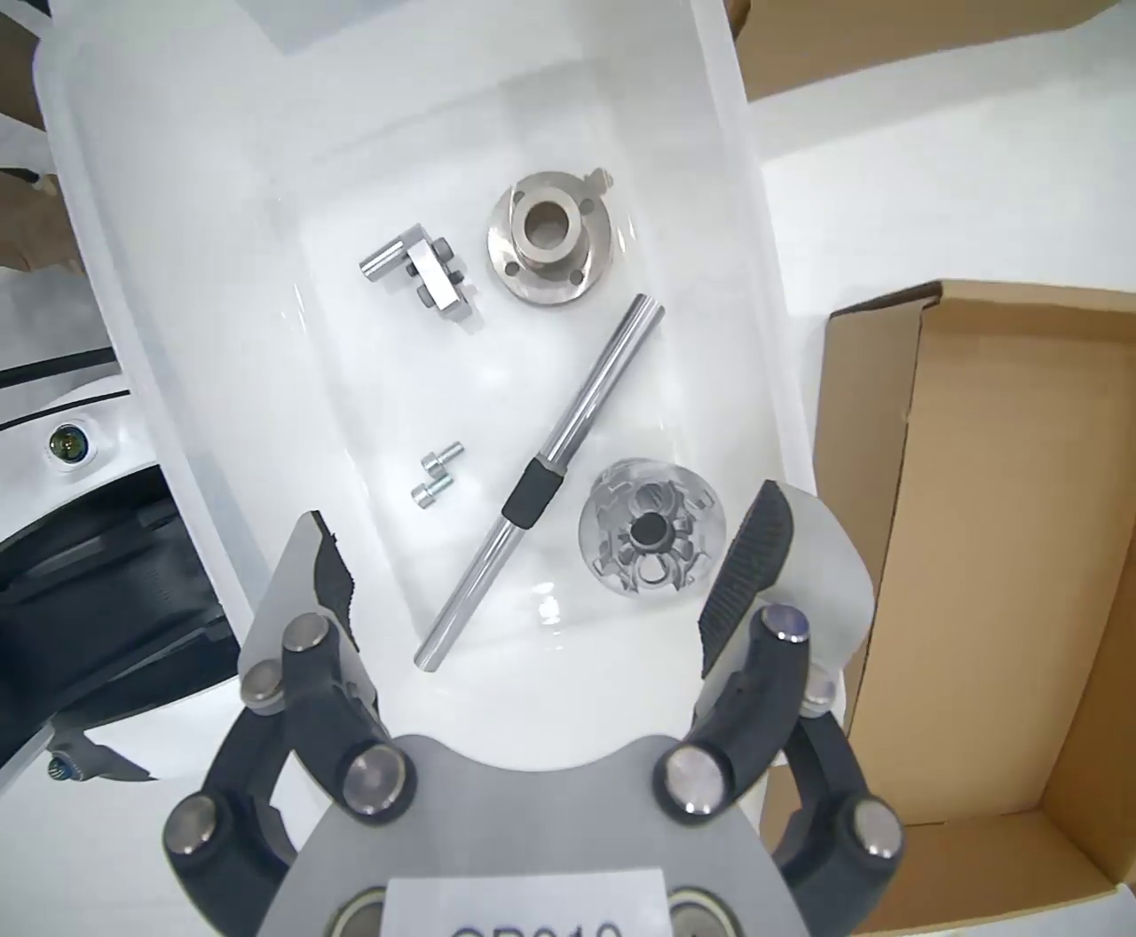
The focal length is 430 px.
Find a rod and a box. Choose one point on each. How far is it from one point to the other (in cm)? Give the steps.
Rod: at (588, 390), depth ≈ 21.7 cm
Box: at (1002, 531), depth ≈ 21.5 cm
Offset in the image plane ≈ 24.1 cm
Depth offset = 21.7 − 21.5 = 0.2 cm
Total distance = √(offset in the image plane² + depth offset²) = √(24.1² + 0.2²) = 24.1 cm
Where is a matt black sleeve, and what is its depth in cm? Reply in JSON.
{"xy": [532, 489], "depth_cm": 21.9}
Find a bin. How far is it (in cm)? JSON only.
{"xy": [401, 114], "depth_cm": 19.5}
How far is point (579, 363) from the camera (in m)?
0.216
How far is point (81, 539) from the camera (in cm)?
51.8
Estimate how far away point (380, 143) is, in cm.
19.9
